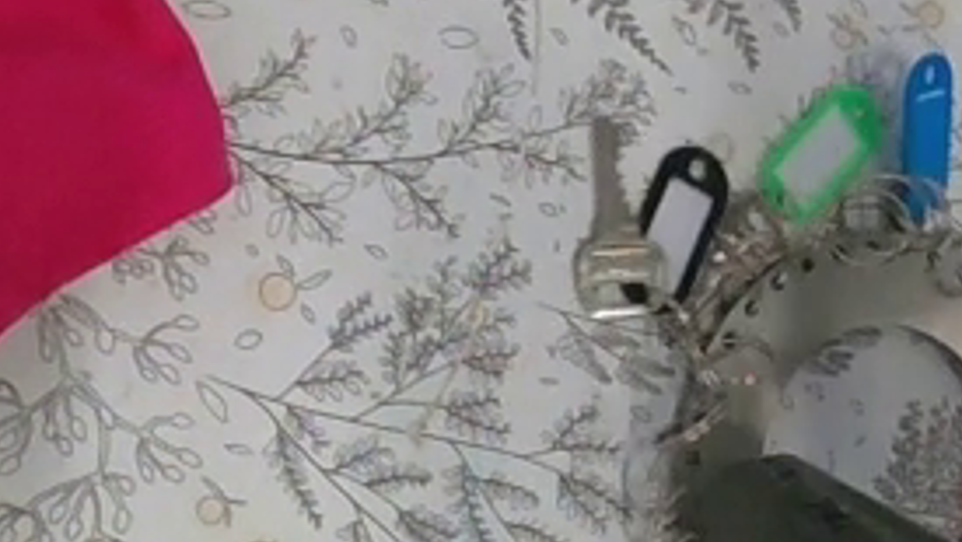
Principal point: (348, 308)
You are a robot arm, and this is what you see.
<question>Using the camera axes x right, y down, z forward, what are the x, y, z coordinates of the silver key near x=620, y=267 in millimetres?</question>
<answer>(74, -10, 366)</answer>
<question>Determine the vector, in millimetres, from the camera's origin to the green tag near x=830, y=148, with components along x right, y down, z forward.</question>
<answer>(140, -45, 390)</answer>
